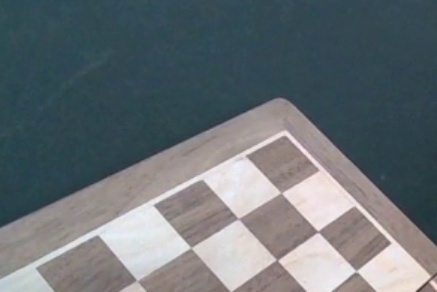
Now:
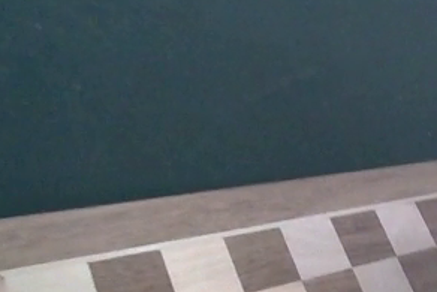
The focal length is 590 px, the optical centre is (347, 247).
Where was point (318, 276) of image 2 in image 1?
[154, 270]
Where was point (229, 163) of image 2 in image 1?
[35, 185]
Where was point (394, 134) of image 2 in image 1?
[216, 90]
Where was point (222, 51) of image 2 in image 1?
out of view
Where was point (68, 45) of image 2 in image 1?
out of view
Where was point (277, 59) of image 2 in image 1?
[61, 55]
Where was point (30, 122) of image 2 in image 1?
out of view
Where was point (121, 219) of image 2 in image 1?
out of view
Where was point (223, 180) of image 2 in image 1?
[33, 204]
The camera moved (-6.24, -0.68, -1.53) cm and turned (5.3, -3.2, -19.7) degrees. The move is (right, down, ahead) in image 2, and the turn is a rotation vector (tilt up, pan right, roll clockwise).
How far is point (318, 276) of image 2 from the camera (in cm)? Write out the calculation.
Match in image 1: (154, 270)
Lens distortion: small
Corrected for the turn = (154, 270) rotated by (-5.3, 3.2, 19.7) degrees = (183, 263)
Disparity in x = 183 − 318 = -135 px
Pixels from centre = 183 − 347 = -164 px
Depth = (focal length × move right − pixels from centre × move ahead) ÷ disparity = (590 × (-6.24) − (-164) × (-1.53)) ÷ (-135) = (-3681.6 − 250.92) ÷ (-135) = -3932.52 ÷ (-135) = 29.1 cm
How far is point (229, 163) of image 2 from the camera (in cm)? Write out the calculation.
Match in image 1: (35, 185)
Lens distortion: small
Corrected for the turn = (35, 185) rotated by (-5.3, 3.2, 19.7) degrees = (107, 148)
Disparity in x = 107 − 229 = -122 px
Pixels from centre = 107 − 347 = -240 px
Depth = (focal length × move right − pixels from centre × move ahead) ÷ disparity = (590 × (-6.24) − (-240) × (-1.53)) ÷ (-122) = (-3681.6 − 367.2) ÷ (-122) = -4048.8 ÷ (-122) = 33.2 cm
